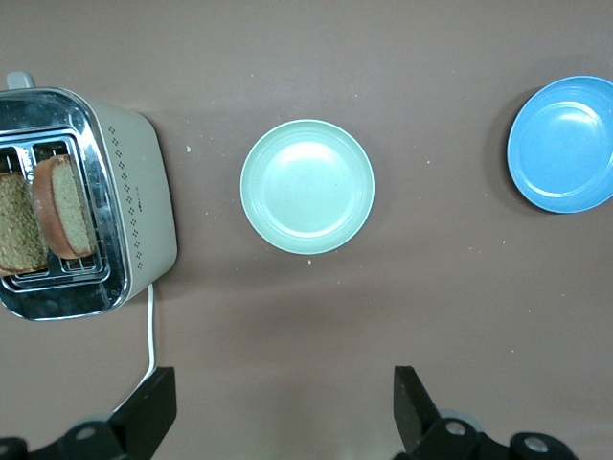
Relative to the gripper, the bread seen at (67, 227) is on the left.
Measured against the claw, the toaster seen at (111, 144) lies left.
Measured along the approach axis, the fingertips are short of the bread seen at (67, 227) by 20 centimetres.
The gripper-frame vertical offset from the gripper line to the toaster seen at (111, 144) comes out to 14 centimetres up.
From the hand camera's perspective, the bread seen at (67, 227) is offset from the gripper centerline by 5 centimetres up.
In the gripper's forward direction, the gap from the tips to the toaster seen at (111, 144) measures 25 centimetres.
